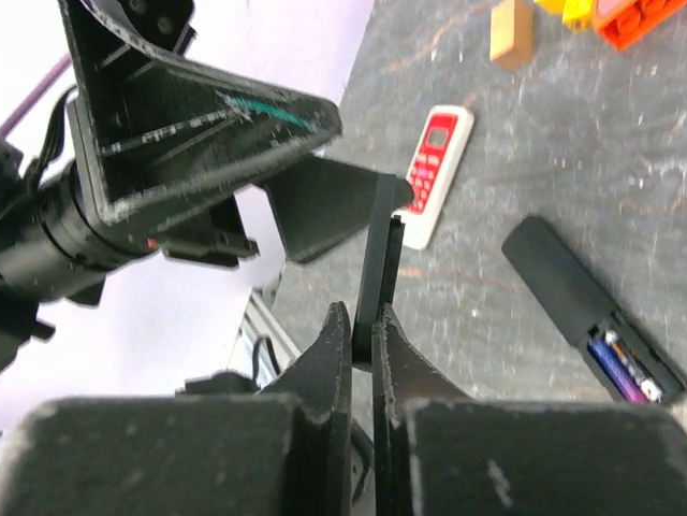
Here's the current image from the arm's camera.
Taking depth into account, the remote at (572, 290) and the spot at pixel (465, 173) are 16.2cm apart.
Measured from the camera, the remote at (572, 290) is 28.8cm away.
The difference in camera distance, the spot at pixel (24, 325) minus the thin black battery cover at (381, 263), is 12.4cm.
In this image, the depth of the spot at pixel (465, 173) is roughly 41.2cm.
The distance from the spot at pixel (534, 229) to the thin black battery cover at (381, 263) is 22.7cm.
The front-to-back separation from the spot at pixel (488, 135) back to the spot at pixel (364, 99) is 20.2cm.
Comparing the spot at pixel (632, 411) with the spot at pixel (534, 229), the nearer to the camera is the spot at pixel (632, 411).
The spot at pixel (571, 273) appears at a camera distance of 29.1cm.
